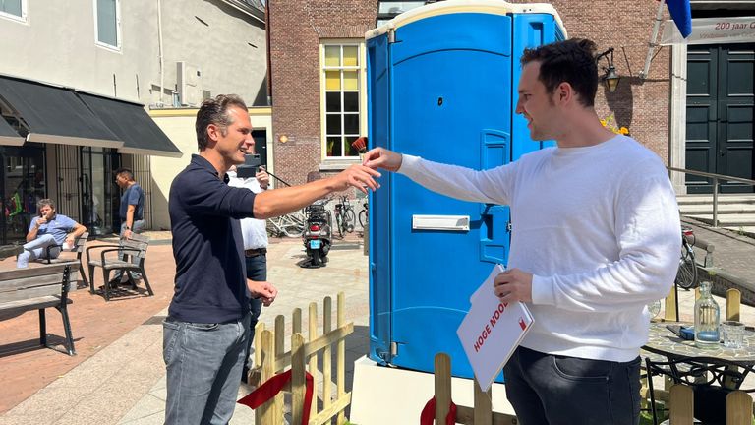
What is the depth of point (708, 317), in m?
3.217
